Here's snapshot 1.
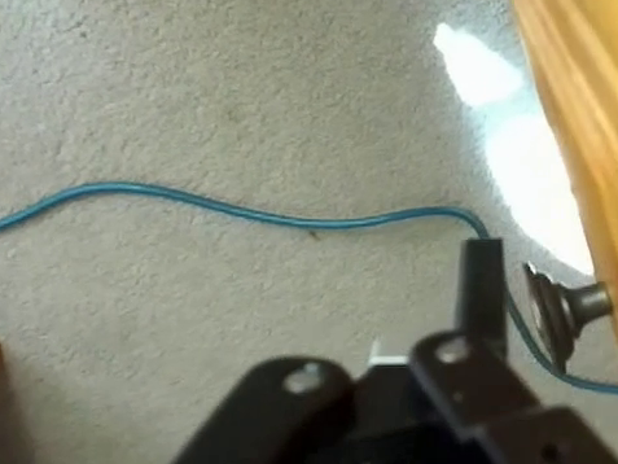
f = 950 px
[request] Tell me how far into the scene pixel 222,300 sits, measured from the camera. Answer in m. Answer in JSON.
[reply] {"estimate_m": 1.011}
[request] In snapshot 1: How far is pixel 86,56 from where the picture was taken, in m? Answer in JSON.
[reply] {"estimate_m": 0.873}
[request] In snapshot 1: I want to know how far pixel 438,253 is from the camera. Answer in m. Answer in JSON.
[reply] {"estimate_m": 0.976}
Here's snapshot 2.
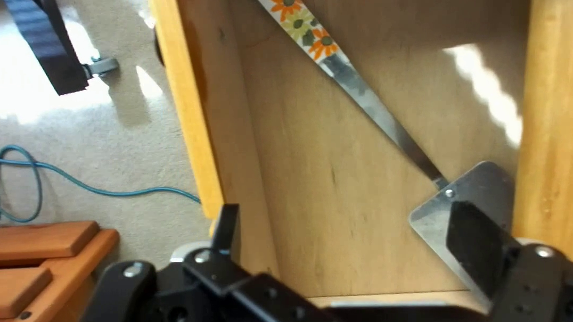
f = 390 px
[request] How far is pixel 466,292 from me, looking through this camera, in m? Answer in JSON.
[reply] {"estimate_m": 0.353}
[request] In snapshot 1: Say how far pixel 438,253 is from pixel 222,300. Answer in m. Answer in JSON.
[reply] {"estimate_m": 0.225}
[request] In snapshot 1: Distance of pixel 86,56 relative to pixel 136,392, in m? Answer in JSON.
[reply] {"estimate_m": 0.381}
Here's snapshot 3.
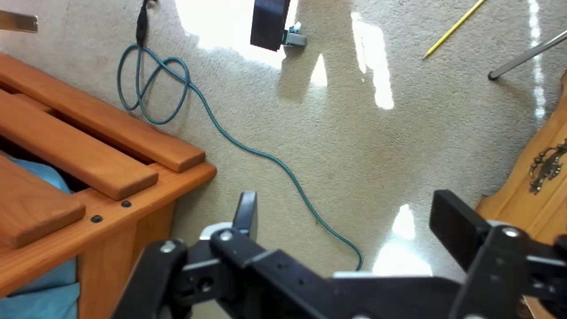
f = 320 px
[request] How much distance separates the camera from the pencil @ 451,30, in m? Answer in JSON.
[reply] {"estimate_m": 0.688}
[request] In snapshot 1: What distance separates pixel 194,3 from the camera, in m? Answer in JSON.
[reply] {"estimate_m": 0.843}
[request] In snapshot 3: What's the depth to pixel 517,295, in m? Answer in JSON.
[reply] {"estimate_m": 0.081}
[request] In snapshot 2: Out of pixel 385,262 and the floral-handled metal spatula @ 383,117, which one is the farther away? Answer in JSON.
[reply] {"estimate": "pixel 385,262"}
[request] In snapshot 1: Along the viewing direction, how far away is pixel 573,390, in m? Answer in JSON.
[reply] {"estimate_m": 1.068}
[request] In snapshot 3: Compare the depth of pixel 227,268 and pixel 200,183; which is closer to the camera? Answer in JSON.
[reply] {"estimate": "pixel 227,268"}
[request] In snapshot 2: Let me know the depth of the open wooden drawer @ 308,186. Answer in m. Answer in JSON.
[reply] {"estimate_m": 0.326}
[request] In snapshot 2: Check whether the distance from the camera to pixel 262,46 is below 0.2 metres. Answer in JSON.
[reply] {"estimate": false}
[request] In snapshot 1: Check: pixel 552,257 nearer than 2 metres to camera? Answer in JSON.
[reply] {"estimate": true}
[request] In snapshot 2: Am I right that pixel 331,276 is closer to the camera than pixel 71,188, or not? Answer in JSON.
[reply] {"estimate": true}
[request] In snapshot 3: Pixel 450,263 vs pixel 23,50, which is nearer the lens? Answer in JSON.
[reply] {"estimate": "pixel 450,263"}
